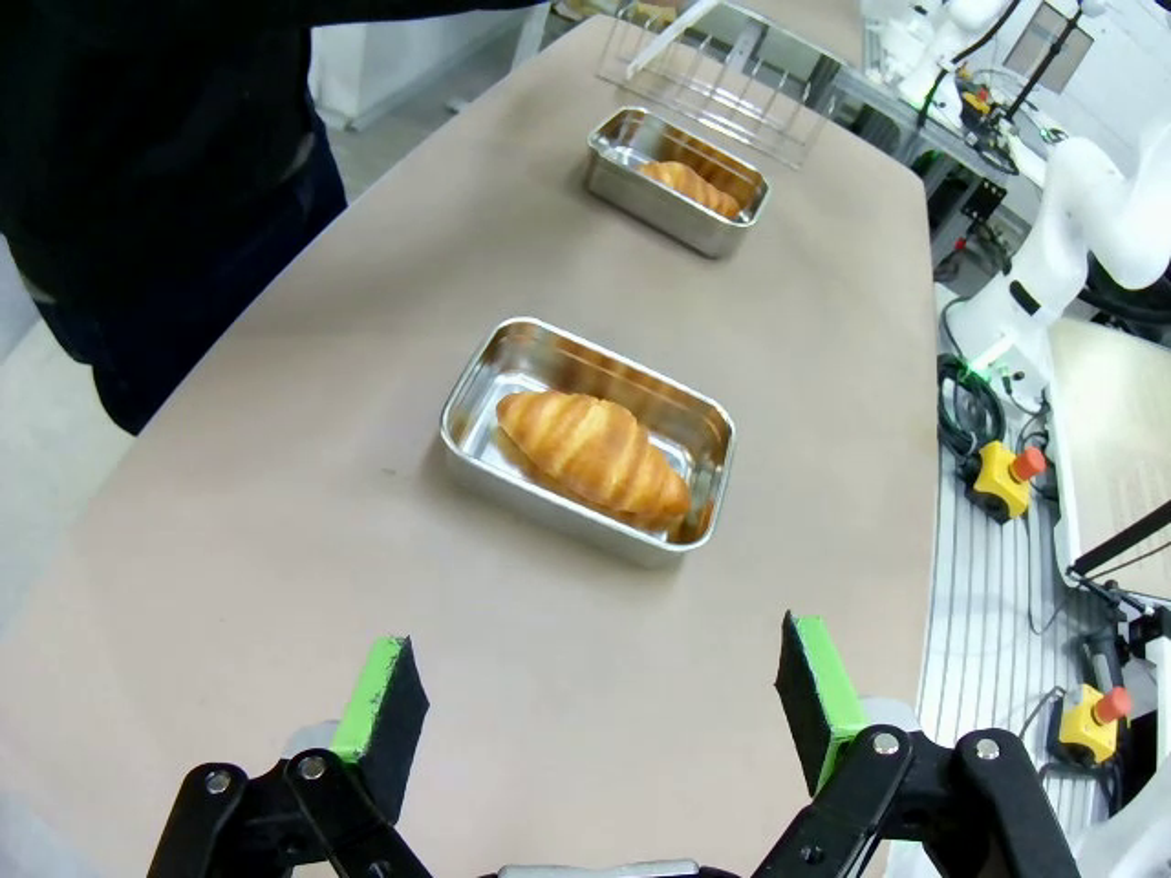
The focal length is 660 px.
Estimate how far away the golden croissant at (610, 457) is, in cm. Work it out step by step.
True size ≈ 14.9 cm
Opposite edges: (499, 402), (689, 497)
Size in pixels = √((689 - 499)² + (497 - 402)²) = 212 px
Distance = focal length × true size / size in pixels = 660 × 14.9 / 212 = 46.4 cm
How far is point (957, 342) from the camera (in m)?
0.93
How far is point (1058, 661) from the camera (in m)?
0.69
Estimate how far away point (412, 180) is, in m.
0.59
